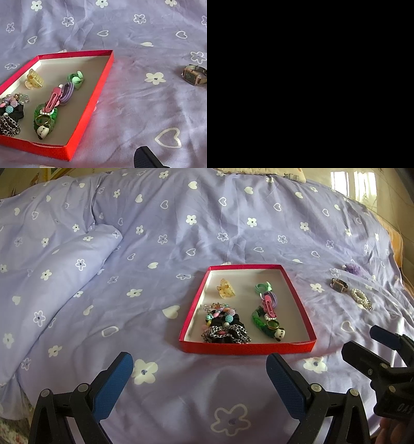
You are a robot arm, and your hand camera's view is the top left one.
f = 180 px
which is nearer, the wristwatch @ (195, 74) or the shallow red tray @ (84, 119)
The shallow red tray
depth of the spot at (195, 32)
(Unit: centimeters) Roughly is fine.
About 49 cm
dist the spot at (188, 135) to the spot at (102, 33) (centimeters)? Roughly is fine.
About 39 cm
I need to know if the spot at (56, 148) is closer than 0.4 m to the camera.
Yes
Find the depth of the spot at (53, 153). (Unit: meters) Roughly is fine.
About 0.18 m
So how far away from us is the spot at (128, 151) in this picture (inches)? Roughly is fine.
About 8 in
